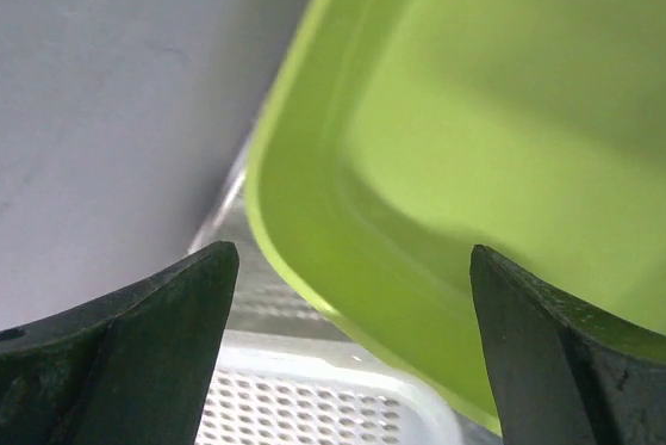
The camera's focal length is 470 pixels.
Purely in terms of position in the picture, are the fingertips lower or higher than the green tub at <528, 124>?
lower

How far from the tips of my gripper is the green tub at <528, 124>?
about 7.0 inches

